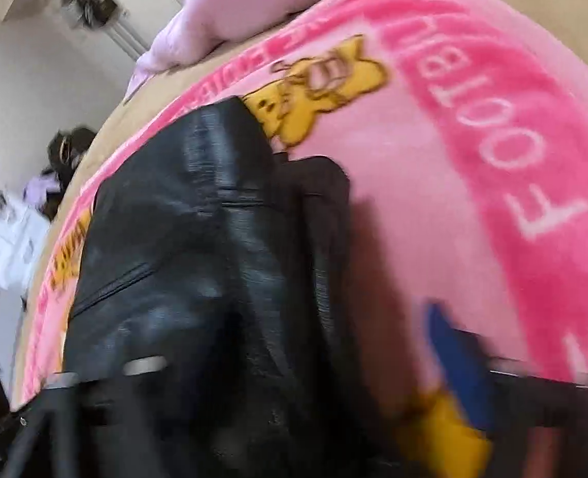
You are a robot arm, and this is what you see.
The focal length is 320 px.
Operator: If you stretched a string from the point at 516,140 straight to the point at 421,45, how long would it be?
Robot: Looks like 159 mm.
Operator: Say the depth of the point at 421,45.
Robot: Depth: 248 mm.
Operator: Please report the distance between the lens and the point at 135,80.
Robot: It's about 1404 mm away.
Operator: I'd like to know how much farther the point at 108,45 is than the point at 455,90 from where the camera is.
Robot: Looks like 2246 mm.
